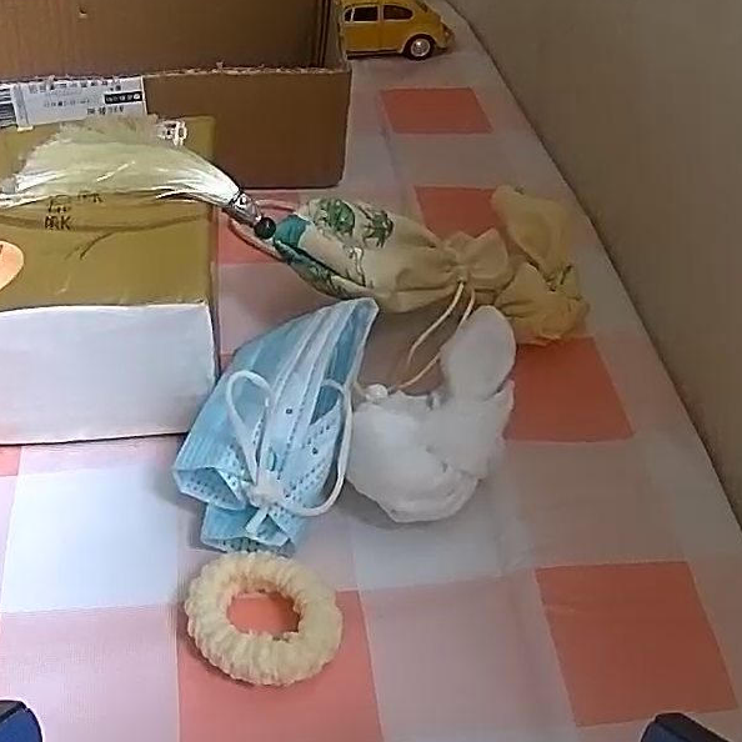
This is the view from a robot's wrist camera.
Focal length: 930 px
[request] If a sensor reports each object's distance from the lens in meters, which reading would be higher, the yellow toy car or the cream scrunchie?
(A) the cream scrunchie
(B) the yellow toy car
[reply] (B) the yellow toy car
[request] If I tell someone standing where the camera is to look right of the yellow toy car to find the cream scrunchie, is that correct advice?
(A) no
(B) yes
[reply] (A) no
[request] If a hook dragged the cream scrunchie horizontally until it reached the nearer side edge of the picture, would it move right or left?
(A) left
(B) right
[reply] (A) left
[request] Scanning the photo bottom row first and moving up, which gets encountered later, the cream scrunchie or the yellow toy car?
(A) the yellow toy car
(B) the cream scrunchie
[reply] (A) the yellow toy car
